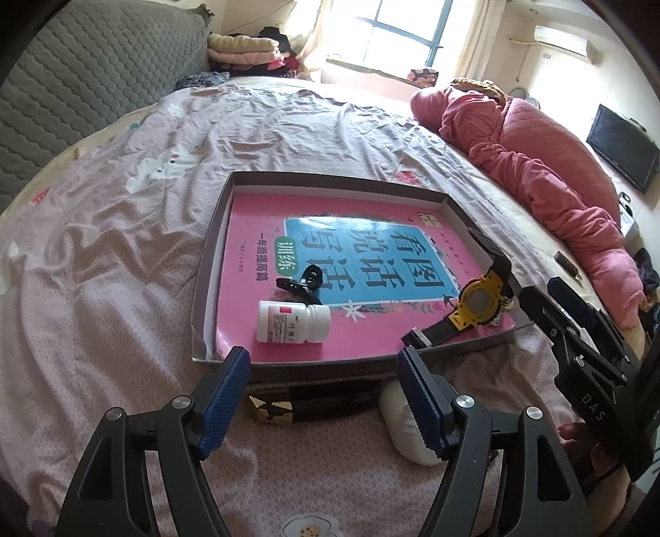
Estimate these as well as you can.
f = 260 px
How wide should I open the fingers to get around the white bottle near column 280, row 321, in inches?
1.0 inches

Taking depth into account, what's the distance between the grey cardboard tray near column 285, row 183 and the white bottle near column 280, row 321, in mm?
194 millimeters

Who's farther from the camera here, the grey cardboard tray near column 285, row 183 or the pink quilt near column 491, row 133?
The pink quilt

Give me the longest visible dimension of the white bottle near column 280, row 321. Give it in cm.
4.5 centimeters

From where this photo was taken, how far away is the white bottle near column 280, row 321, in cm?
15.1 centimeters

